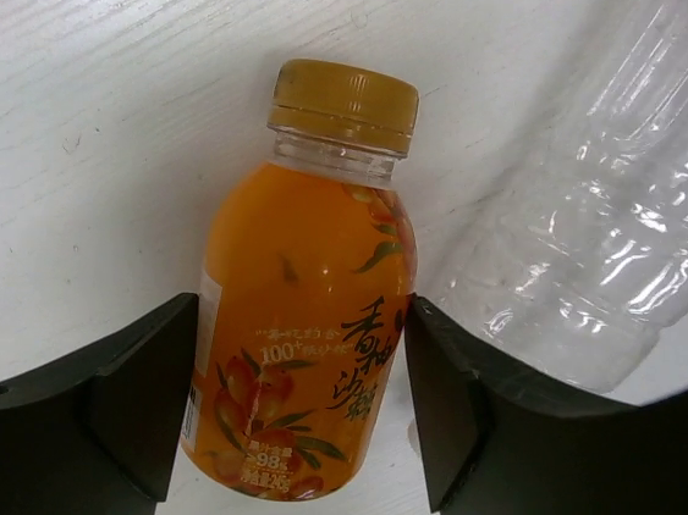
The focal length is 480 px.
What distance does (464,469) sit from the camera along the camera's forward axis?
8.9 cm

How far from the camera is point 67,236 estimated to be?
15.8 centimetres

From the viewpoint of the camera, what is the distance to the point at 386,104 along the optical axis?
11.8 centimetres

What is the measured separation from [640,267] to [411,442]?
132mm

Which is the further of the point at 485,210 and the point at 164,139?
the point at 485,210

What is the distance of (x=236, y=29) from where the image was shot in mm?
141

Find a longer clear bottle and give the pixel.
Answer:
[596, 236]

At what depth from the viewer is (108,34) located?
0.441ft

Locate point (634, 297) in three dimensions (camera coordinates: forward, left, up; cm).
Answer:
(22.4, -13.2, -1.8)

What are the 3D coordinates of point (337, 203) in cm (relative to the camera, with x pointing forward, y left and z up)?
(11.8, 0.2, 1.3)

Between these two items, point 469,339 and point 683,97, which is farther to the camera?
point 683,97

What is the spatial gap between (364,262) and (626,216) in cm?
14.1

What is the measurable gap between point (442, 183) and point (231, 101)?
0.080m

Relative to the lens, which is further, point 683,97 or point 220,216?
point 683,97

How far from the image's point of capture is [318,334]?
115 mm

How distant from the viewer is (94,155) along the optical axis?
0.148 metres

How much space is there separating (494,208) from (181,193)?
116 millimetres

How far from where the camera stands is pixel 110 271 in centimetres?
16.7

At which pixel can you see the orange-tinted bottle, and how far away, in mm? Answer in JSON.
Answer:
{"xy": [304, 322], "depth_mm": 113}
